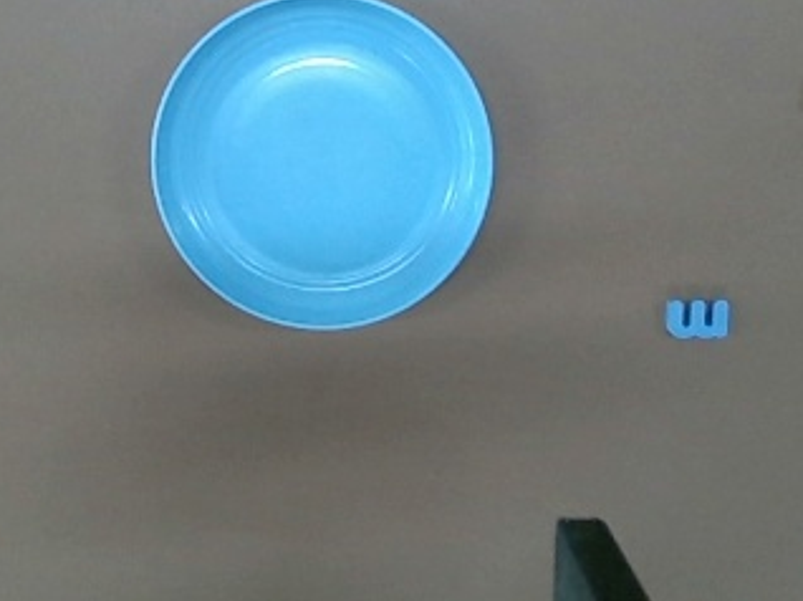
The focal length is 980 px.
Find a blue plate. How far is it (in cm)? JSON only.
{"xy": [324, 160], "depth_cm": 58.5}
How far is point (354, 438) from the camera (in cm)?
61.5
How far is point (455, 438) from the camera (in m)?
0.614
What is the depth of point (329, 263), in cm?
59.1
